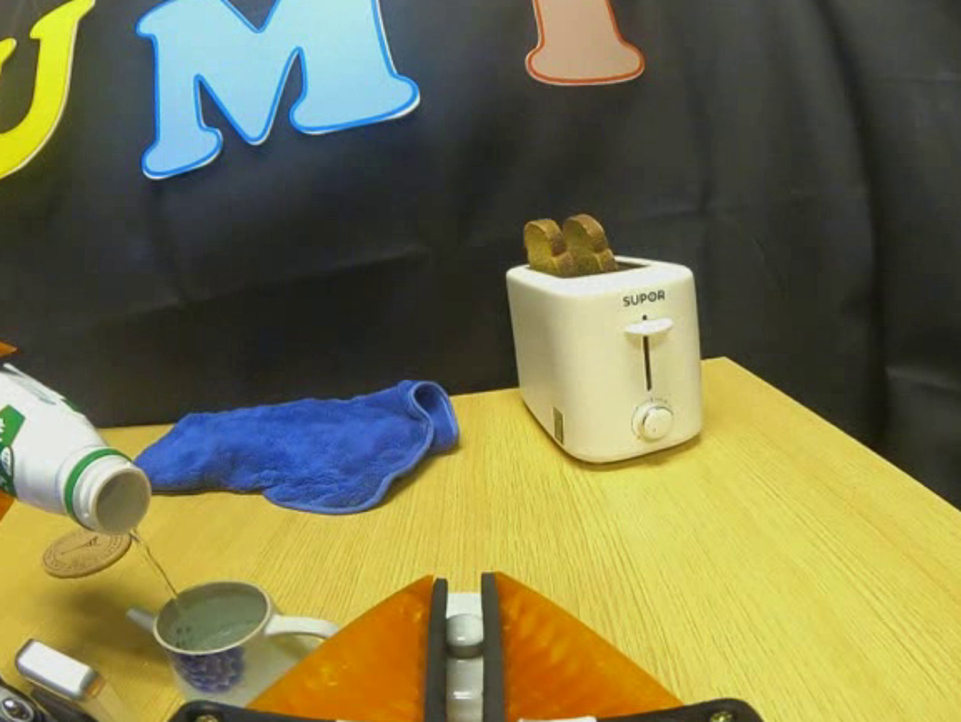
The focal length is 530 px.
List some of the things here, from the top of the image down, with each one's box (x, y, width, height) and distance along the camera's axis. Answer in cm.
- white toaster: [506, 255, 197, 209], 39.0 cm
- blue cloth: [135, 380, 325, 134], 48.4 cm
- round wooden coaster: [42, 530, 90, 49], 34.3 cm
- white blue cup: [128, 582, 208, 123], 19.5 cm

